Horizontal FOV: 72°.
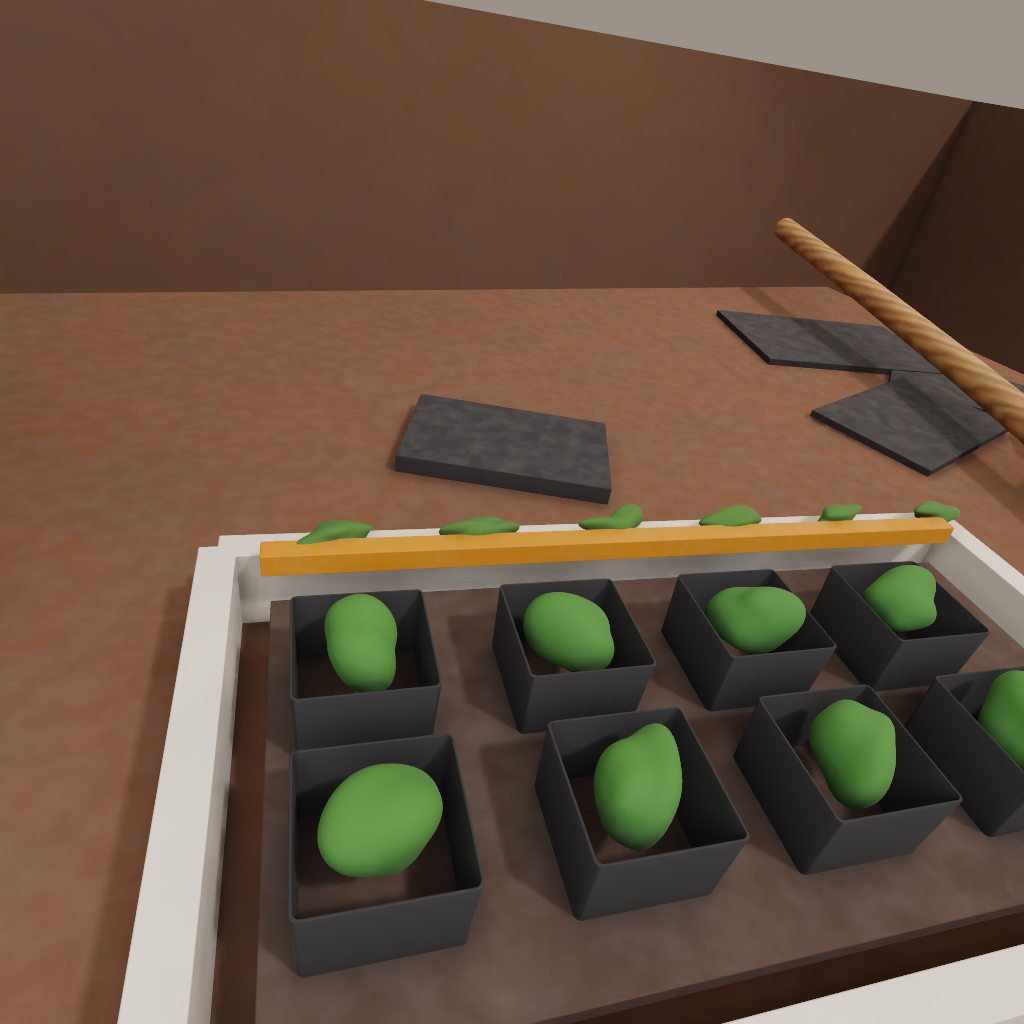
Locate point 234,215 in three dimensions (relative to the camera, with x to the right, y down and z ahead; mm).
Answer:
(-1058, -1131, 2664)

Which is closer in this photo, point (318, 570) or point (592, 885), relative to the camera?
point (592, 885)

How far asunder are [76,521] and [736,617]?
1072 millimetres

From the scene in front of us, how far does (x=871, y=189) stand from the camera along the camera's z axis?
402.8cm

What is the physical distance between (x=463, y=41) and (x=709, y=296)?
4.487 feet

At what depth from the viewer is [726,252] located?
382.1 centimetres

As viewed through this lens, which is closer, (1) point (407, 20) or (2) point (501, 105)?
(1) point (407, 20)

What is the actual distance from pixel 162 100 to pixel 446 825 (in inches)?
103.48

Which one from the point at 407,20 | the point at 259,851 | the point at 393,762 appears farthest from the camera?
the point at 407,20

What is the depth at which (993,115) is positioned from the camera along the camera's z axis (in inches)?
153.75

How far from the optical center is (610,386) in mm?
1971

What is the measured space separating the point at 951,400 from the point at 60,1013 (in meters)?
2.480

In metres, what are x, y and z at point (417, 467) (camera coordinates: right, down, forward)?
(-0.195, -0.092, 1.440)

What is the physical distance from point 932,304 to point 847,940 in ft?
15.233

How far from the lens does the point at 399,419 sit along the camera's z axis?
5.367ft

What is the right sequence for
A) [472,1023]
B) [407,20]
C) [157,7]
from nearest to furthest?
[472,1023] < [157,7] < [407,20]

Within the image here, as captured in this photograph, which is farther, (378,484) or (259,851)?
(378,484)

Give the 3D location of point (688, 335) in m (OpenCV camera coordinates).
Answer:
(0.614, -0.614, 2.431)

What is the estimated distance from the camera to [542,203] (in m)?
3.187

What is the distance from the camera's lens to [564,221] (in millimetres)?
3287

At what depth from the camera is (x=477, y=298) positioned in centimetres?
243.2

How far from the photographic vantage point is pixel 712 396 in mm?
2017

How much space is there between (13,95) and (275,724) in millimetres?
2456
